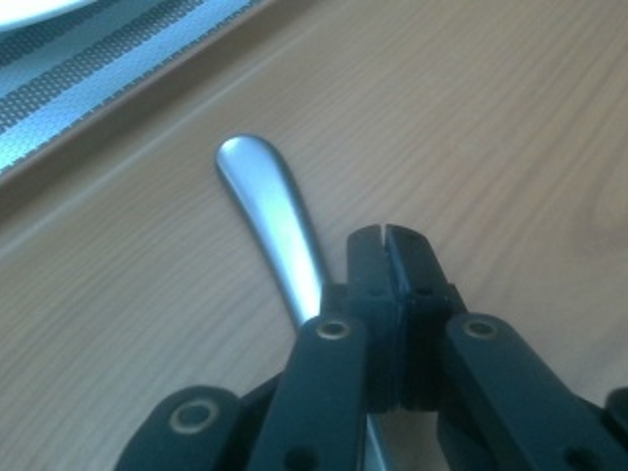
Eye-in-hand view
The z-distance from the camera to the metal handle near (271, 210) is 0.12m.
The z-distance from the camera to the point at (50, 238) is 0.12m.
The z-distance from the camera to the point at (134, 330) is 0.11m.
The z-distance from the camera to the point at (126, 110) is 0.13m.
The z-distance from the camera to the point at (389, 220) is 0.12m.
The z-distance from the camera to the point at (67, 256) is 0.12m.
